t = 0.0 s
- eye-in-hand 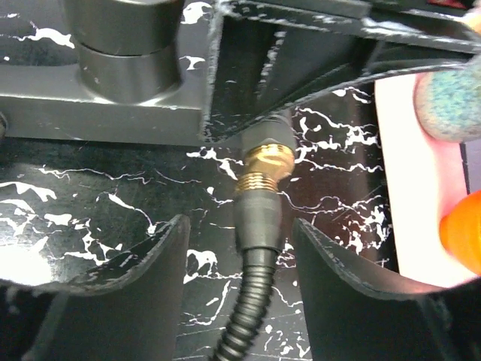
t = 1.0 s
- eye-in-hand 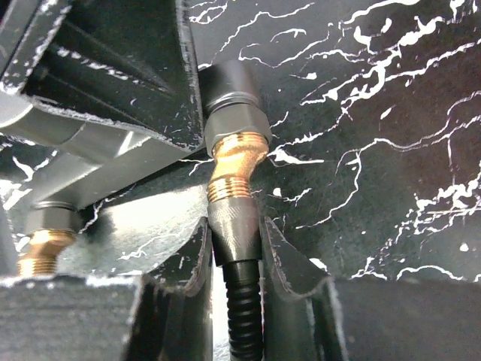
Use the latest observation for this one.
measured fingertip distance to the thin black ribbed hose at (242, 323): 5.2 centimetres.
